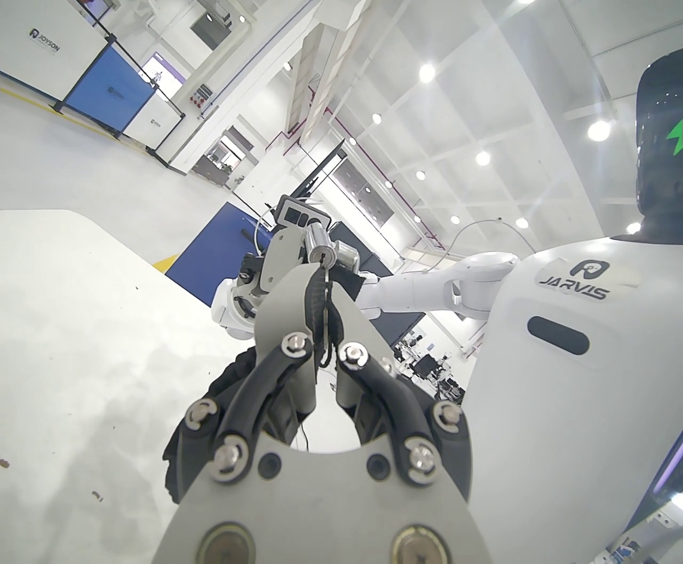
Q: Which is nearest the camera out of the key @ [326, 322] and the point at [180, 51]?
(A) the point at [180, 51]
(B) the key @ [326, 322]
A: B
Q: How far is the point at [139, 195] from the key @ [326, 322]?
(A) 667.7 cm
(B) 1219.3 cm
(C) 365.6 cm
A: C
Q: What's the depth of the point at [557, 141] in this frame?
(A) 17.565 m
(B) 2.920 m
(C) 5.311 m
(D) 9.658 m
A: B
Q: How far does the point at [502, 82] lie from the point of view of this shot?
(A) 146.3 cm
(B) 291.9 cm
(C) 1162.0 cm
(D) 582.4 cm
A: B
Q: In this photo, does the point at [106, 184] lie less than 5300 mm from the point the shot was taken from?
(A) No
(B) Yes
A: B
